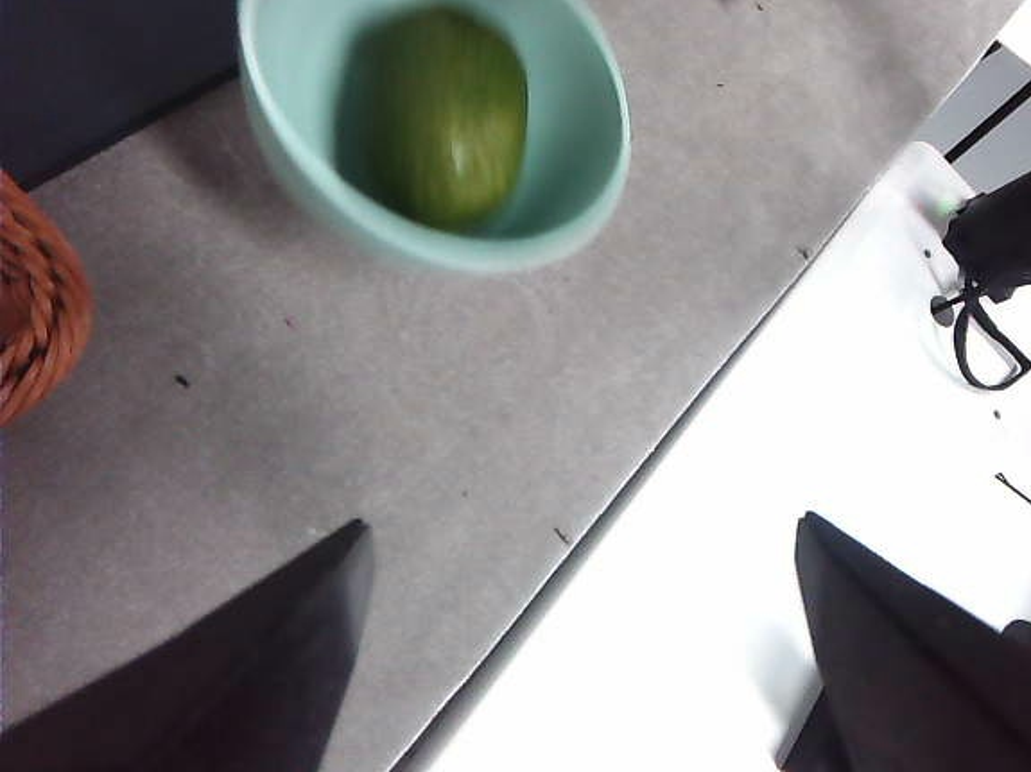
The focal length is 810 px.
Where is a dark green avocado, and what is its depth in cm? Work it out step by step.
Position in the image: (440, 117)
Opposite edges: (373, 116), (525, 121)
Span in pixels = sqrt((525 - 373)**2 + (121 - 116)**2) = 152 px
Physical span ~ 5.2 cm
Distance from the camera = focal length * physical span / span in pixels = 810 * 5.2 / 152 = 27.7 cm
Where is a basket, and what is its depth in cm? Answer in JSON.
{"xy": [33, 296], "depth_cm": 23.2}
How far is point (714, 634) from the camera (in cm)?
36.4
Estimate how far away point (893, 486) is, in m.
0.437
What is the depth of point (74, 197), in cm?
29.6
